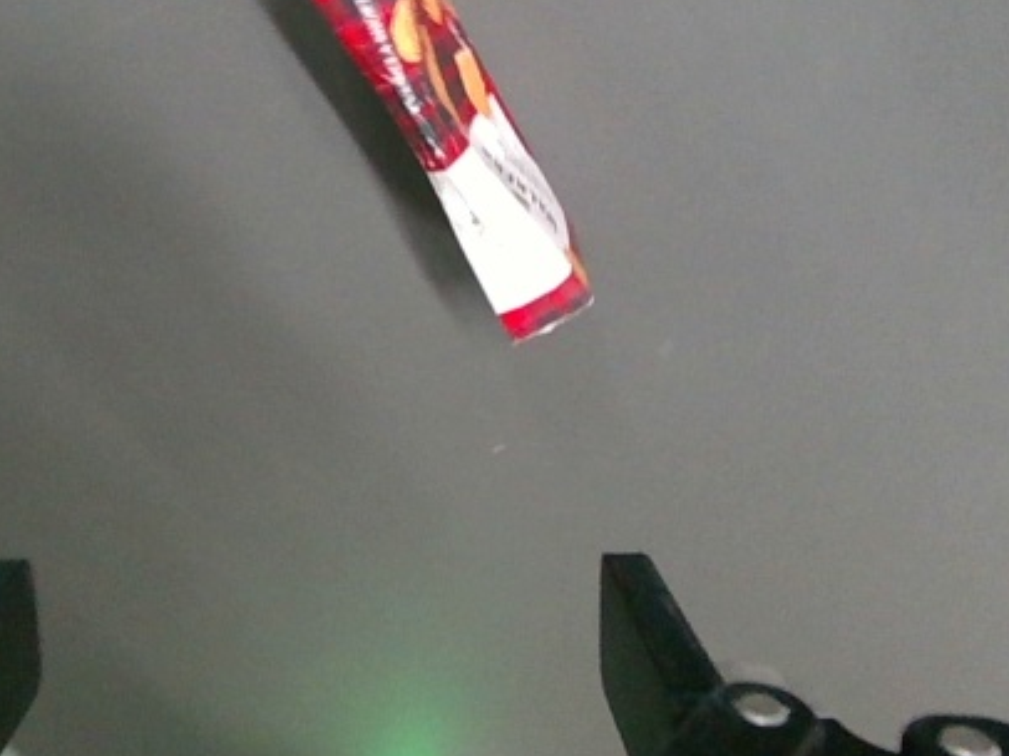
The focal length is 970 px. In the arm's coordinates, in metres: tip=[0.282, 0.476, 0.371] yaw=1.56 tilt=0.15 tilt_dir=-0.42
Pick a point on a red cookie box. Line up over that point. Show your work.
Red cookie box: pixel (431, 105)
Where the gripper would land: (395, 149)
Error right in the image ≈ 0.019 m
Error up in the image ≈ 0.040 m
Image right, in the arm's axes = (cos(yaw), sin(yaw)) = (cos(1.56), sin(1.56)) = (0.011, 1.000)
Image up, in the arm's axes = (-sin(yaw), cos(yaw)) = (-1.000, 0.011)
Move = error right · image right + error up · image up = 0.019 · (0.011, 1.000) + 0.040 · (-1.000, 0.011) = (-0.040, 0.019) m
New position = tip + move = (0.282, 0.476) + (-0.040, 0.019) = (0.242, 0.495) m
Length of the move = √((-0.040)² + 0.019²) = 0.044 m
Lined up already (within 0.02 m)? 0.044 ≥ 0.02, so no
